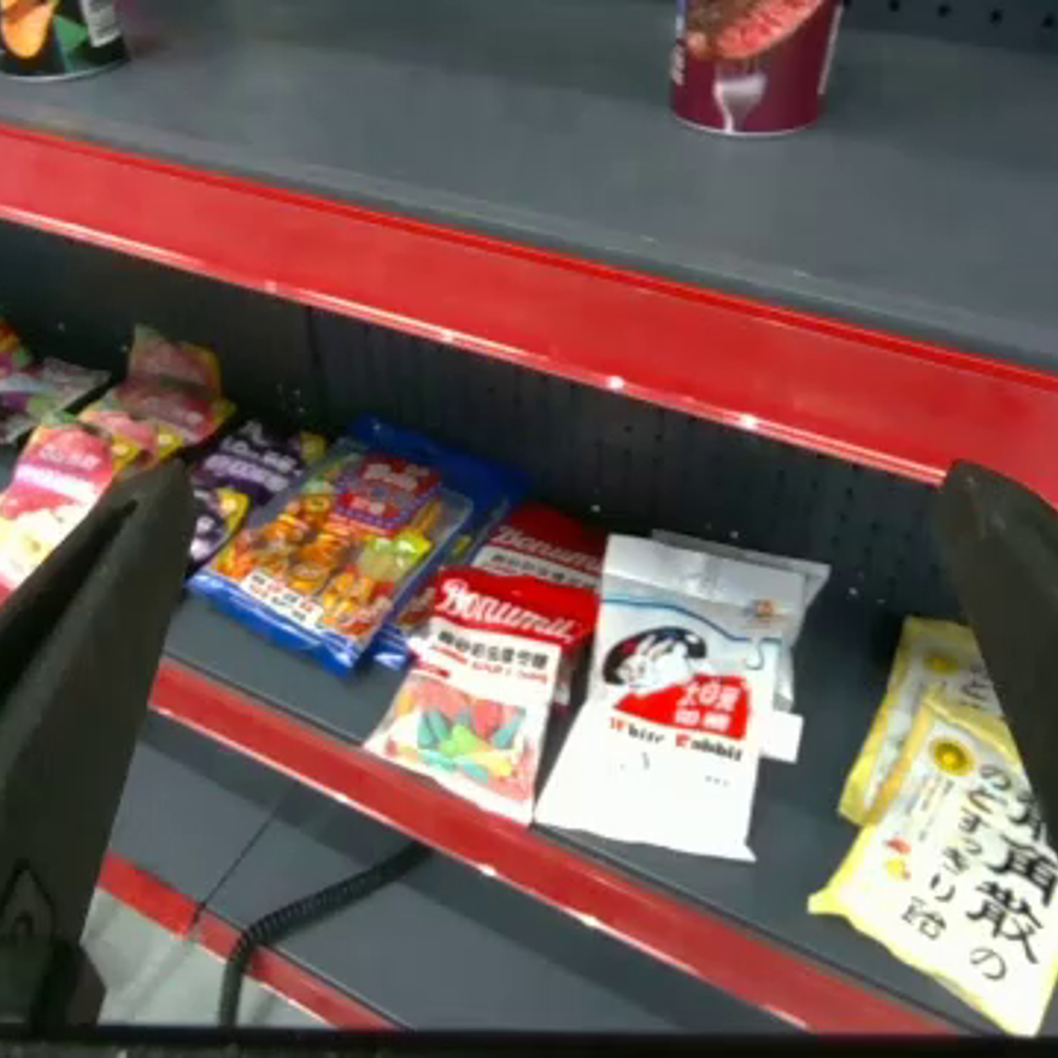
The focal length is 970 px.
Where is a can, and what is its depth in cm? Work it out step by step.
Location: (753, 54)
Endpoints: (671, 67), (830, 67)
Apparent size = 830 − 671 = 159 px
Physical size ≈ 6.5 cm
Distance = focal length × physical size / apparent size = 970 × 6.5 / 159 = 39.7 cm
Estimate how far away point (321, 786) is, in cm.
71.3
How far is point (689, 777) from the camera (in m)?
0.639
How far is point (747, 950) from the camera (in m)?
0.597
